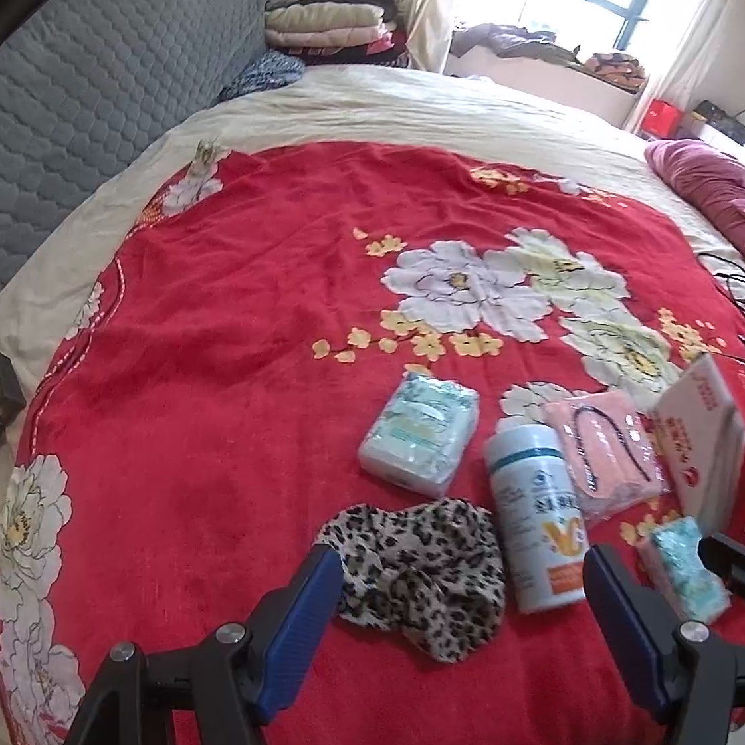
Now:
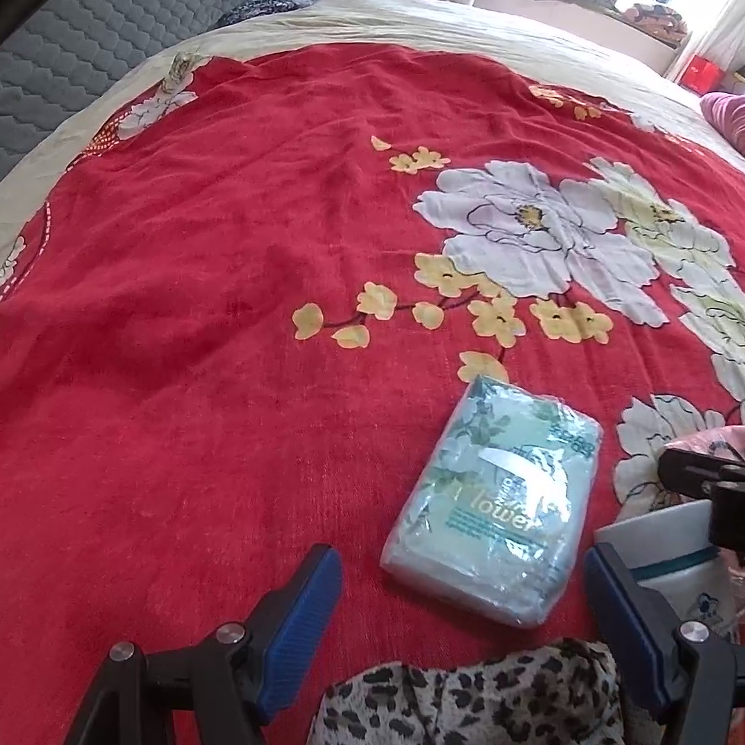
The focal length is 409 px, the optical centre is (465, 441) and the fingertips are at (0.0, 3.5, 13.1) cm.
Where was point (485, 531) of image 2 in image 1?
[409, 437]
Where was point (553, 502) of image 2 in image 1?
[445, 425]
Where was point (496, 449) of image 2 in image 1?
[416, 403]
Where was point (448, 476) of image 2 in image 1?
[391, 414]
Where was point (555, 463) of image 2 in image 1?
[447, 408]
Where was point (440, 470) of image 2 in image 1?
[387, 412]
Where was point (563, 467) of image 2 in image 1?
[450, 410]
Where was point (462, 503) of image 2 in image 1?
[398, 426]
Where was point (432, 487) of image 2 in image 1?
[383, 419]
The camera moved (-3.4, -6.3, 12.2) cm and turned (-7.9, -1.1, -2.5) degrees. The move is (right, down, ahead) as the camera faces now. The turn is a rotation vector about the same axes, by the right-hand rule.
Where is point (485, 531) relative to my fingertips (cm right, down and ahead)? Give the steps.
In image 1: (409, 437)
Lens distortion: small
Without the rotation = (409, 437) rotated by (7.9, 1.1, 2.5) degrees = (418, 378)
Disparity in y = 378 - 531 = -153 px
Pixels from centre = 378 - 441 = -63 px
Depth = (focal length × move down - pixels from centre × move ahead) / disparity = (409 × (-6.3) - (-63) × 12.2) / (-153) = (-2576.7 - (-768.6)) / (-153) = -1808.1 / (-153) = 11.8 cm
Right of the camera = (x - centre x) × depth / focal length = (485 - 465) × 11.8 / 409 = 0.6 cm
Down from the camera = (y - centre y) × depth / focal length = (531 - 441) × 11.8 / 409 = 2.6 cm
From the fingertips = (right, down, depth) - fingertips = (0.6, 2.6, 11.8) - (0.0, 3.5, 13.1) = (0.6, -0.9, -1.3) cm
Between the fingers? maybe
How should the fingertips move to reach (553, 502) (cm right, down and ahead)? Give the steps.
In image 1: (445, 425)
Lens distortion: small
Without the rotation = (445, 425) rotated by (7.9, 1.1, 2.5) degrees = (455, 367)
Disparity in y = 367 - 502 = -135 px
Pixels from centre = 367 - 441 = -74 px
Depth = (focal length × move down - pixels from centre × move ahead) / disparity = (409 × (-6.3) - (-74) × 12.2) / (-135) = (-2576.7 - (-902.8)) / (-135) = -1673.9 / (-135) = 12.4 cm
Right of the camera = (x - centre x) × depth / focal length = (553 - 465) × 12.4 / 409 = 2.7 cm
Down from the camera = (y - centre y) × depth / focal length = (502 - 441) × 12.4 / 409 = 1.8 cm
From the fingertips = (right, down, depth) - fingertips = (2.7, 1.8, 12.4) - (0.0, 3.5, 13.1) = (2.7, -1.7, -0.7) cm
Between the fingers? maybe
